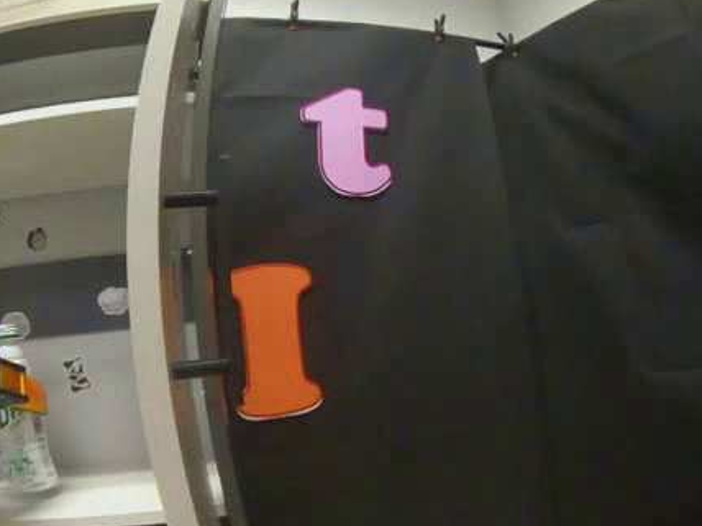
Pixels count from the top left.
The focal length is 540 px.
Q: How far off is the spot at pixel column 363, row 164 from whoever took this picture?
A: It's about 1089 mm away.
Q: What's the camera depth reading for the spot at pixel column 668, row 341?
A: Approximately 848 mm.
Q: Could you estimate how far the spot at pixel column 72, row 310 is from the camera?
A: Somewhere near 717 mm.
